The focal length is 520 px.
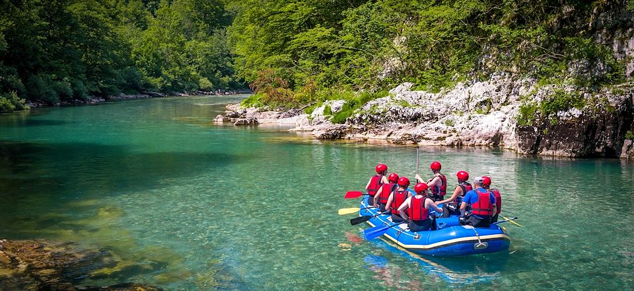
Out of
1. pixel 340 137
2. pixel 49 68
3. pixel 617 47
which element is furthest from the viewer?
pixel 49 68

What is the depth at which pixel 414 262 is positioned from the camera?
32.2ft

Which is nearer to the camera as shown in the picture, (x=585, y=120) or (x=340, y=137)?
(x=585, y=120)

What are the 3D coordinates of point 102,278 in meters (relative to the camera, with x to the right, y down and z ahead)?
(-3.64, 2.25, 8.73)

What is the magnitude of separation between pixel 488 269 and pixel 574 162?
13273mm

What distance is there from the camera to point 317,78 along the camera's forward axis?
127 feet

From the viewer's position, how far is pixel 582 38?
23.6 m

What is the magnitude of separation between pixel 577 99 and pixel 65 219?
19726 millimetres

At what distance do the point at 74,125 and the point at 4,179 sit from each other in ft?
59.9

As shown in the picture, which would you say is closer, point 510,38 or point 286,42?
point 510,38

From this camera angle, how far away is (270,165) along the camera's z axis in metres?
20.2

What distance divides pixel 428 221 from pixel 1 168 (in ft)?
53.9

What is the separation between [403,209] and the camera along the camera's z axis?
34.3 ft

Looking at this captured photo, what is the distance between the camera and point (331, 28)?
129 ft

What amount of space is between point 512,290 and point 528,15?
21030 millimetres

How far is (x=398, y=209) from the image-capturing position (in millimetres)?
10516

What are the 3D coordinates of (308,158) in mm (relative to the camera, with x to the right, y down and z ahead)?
(-378, 545, 21828)

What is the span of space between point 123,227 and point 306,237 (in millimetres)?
4269

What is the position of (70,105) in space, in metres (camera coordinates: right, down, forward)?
(-26.21, -4.26, 54.91)

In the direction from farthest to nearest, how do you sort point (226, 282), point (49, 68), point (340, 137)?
point (49, 68), point (340, 137), point (226, 282)

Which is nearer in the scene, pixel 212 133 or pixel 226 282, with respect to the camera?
pixel 226 282

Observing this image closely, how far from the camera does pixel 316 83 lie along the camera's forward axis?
1528 inches

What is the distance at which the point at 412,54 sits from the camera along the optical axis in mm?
31766
